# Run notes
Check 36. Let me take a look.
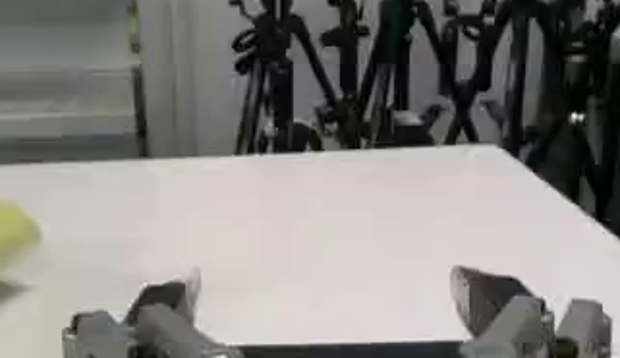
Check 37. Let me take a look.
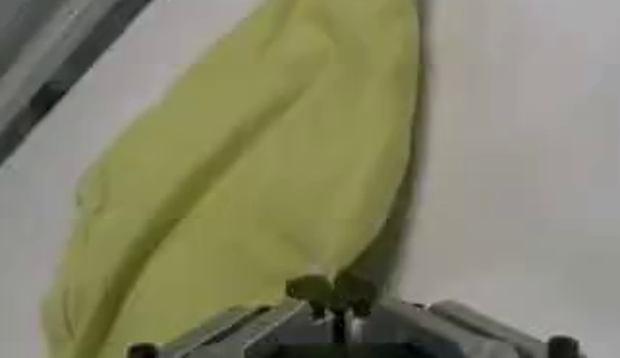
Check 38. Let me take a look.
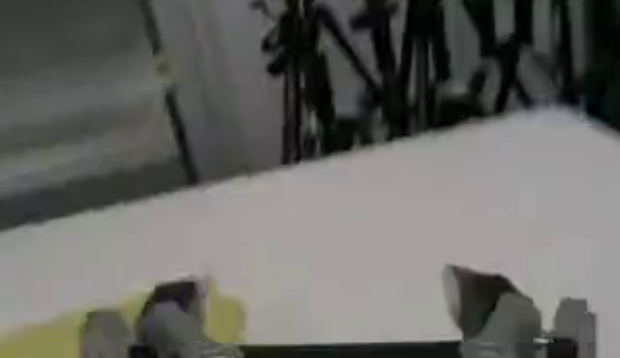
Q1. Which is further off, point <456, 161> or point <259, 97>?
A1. It would be point <259, 97>.

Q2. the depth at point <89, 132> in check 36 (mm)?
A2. Around 1159 mm.

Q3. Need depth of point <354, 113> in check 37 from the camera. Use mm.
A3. Its depth is about 290 mm.

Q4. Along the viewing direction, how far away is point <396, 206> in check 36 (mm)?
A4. Depth: 591 mm.

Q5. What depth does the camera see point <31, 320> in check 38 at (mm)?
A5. 470 mm or so.

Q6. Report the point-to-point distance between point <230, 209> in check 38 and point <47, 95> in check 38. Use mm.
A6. About 1082 mm, straight-line.

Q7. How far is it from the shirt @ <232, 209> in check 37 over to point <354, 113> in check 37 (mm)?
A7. 91 mm

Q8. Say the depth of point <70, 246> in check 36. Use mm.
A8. Approximately 522 mm.

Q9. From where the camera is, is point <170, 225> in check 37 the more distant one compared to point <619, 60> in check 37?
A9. Yes.

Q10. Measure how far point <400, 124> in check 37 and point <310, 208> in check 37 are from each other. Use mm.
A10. I'd say 57 mm.

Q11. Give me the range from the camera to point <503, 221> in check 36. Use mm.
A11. Roughly 556 mm from the viewpoint.

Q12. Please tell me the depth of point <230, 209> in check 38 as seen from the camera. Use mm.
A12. Approximately 556 mm.

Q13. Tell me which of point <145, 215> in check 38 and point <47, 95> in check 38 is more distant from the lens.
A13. Probably point <47, 95> in check 38.

